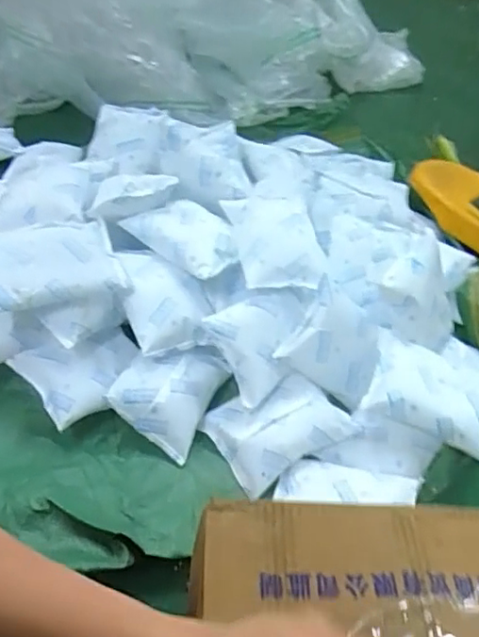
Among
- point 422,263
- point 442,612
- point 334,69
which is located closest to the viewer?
point 442,612

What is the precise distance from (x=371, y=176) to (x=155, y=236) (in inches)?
18.57

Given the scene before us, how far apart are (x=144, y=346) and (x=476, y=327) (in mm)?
473

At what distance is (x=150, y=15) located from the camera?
1.169 metres

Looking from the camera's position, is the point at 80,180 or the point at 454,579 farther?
the point at 80,180

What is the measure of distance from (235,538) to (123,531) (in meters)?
0.181

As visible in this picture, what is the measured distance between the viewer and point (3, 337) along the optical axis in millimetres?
667

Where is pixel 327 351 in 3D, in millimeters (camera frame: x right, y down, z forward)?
(105, 40, 679)

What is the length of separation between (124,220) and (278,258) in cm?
20.2

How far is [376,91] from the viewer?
4.713 feet

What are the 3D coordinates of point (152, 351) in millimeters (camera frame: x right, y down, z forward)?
(-101, 39, 660)

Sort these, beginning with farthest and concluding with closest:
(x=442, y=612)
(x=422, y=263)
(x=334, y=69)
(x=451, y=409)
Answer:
1. (x=334, y=69)
2. (x=422, y=263)
3. (x=451, y=409)
4. (x=442, y=612)

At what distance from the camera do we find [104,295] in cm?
66.4

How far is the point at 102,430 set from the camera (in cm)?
67.4

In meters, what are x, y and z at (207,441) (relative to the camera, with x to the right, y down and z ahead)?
(-0.037, 0.145, 0.675)

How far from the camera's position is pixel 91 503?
1.904 feet

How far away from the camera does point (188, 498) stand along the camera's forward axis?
0.609 metres

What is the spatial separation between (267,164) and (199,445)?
0.468 meters

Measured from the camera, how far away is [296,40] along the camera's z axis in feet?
3.659

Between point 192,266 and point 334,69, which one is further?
point 334,69

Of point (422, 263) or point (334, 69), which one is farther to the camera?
point (334, 69)

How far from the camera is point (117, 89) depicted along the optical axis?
1043 millimetres

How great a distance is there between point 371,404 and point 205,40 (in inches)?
33.61
